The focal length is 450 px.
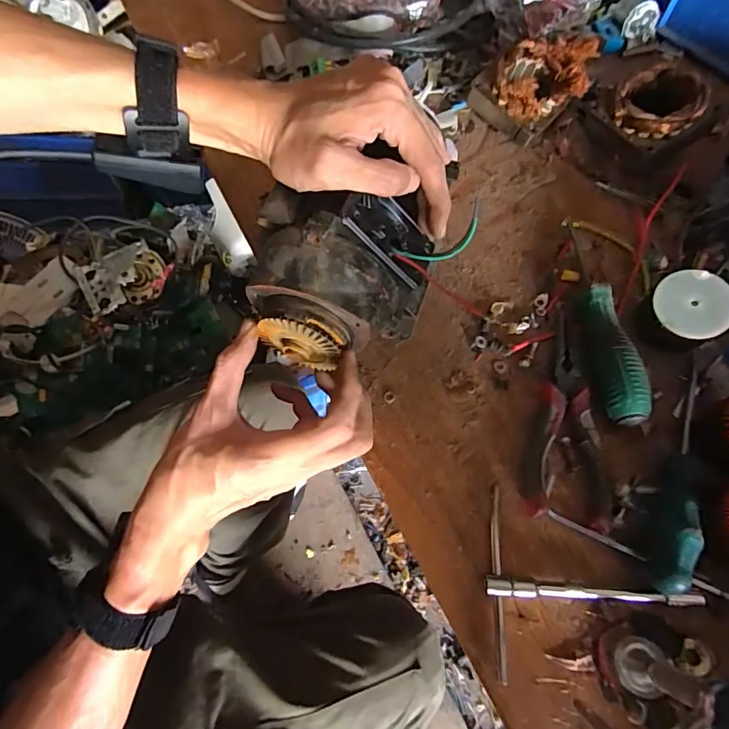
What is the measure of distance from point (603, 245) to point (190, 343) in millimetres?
542

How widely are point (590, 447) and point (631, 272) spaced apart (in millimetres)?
165

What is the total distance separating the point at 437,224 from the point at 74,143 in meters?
1.04

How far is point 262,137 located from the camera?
274 millimetres

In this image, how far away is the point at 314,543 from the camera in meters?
0.95

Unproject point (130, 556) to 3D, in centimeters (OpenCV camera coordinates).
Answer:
(-14.1, 11.6, 27.2)

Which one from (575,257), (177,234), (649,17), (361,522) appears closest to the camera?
(575,257)

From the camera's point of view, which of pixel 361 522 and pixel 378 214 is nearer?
pixel 378 214

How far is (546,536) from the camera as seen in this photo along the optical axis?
30.3cm

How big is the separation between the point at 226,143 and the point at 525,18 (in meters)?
0.41

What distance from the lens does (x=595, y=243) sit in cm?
40.6

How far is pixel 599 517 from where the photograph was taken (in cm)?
29.8

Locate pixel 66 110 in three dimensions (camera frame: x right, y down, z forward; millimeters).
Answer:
(-165, -140, 245)

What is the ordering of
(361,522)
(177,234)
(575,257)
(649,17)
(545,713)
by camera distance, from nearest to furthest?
(545,713) < (575,257) < (649,17) < (177,234) < (361,522)

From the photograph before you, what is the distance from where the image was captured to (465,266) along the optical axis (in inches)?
15.69

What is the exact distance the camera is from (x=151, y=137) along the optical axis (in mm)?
263

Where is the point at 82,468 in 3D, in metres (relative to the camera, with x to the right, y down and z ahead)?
(-0.281, 0.103, 0.445)

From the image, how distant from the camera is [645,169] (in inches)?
17.14

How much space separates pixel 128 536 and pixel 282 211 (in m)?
0.22

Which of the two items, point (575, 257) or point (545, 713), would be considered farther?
point (575, 257)

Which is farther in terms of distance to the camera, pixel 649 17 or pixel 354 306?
pixel 649 17

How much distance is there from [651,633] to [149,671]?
385 mm

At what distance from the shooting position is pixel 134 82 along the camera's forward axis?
244mm
